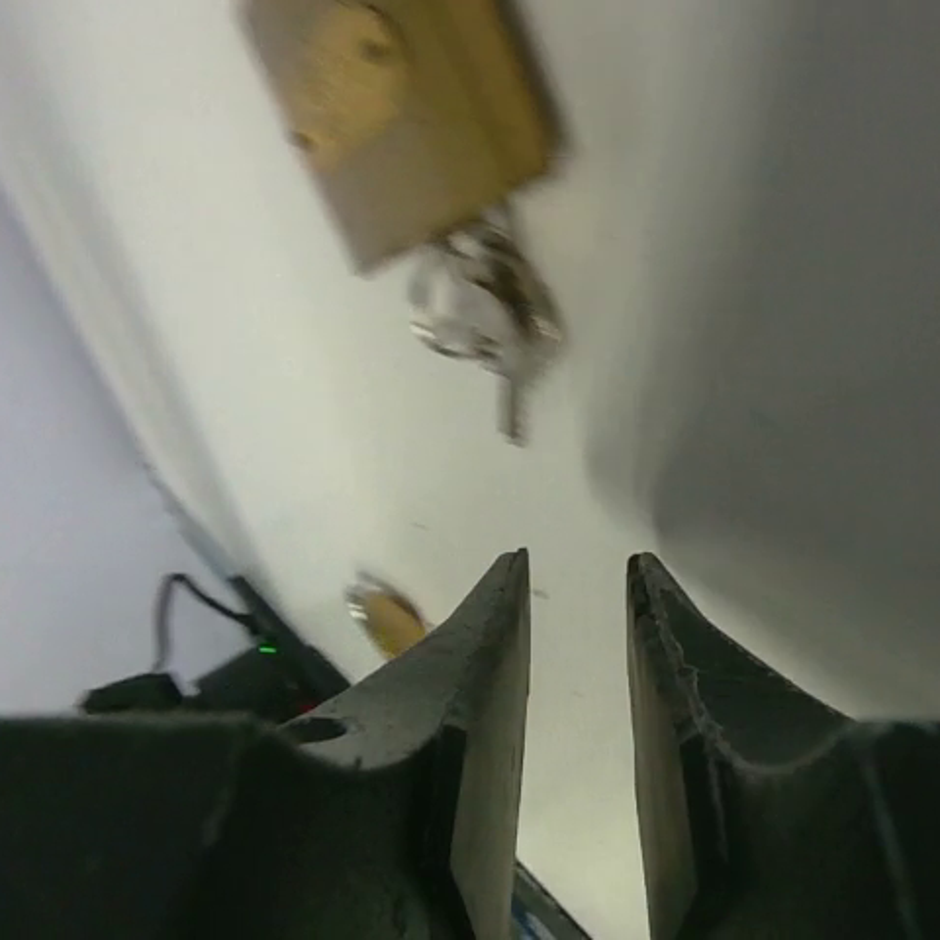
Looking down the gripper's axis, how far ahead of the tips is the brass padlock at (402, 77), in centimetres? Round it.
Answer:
4 centimetres.
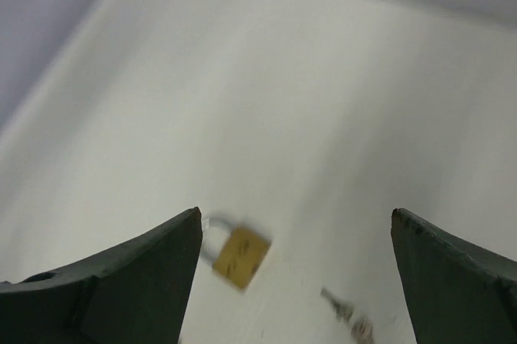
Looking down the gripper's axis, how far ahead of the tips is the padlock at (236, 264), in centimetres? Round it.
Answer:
9 centimetres.
